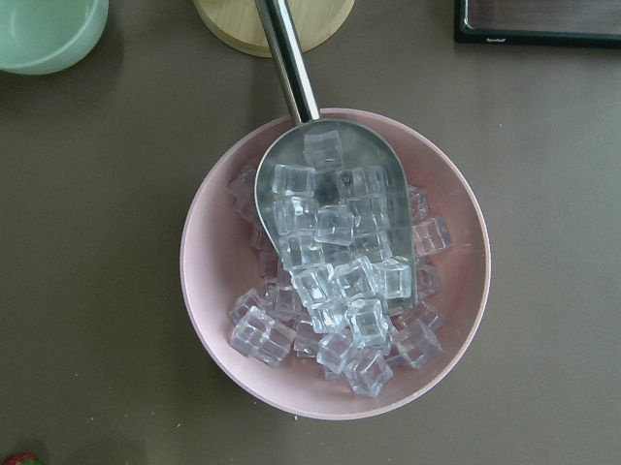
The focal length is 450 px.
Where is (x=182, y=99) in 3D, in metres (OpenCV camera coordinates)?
(-0.114, -0.117, 0.396)

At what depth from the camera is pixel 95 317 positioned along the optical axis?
0.384 meters

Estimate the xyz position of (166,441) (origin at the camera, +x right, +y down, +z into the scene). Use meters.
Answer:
(-0.122, 0.176, 0.375)

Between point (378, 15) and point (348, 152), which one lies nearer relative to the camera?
point (348, 152)

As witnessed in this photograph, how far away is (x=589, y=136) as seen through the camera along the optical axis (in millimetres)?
387

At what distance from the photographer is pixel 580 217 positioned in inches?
15.06

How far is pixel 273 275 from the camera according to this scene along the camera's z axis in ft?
1.168

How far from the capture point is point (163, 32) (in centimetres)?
40.1

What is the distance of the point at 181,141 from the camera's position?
0.393 meters

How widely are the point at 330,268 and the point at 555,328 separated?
21.6 cm

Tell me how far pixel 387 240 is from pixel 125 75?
0.915 ft

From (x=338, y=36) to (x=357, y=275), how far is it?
0.228 m

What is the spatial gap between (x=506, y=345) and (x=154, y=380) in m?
0.297

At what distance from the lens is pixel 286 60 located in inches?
10.63

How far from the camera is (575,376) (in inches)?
14.69

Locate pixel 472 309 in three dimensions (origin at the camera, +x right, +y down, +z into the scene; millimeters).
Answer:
(104, 51, 292)

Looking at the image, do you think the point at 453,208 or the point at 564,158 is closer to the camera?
the point at 453,208

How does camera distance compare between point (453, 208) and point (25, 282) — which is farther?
point (25, 282)

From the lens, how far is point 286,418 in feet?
1.230

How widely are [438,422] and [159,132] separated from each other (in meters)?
0.344

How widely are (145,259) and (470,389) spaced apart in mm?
296
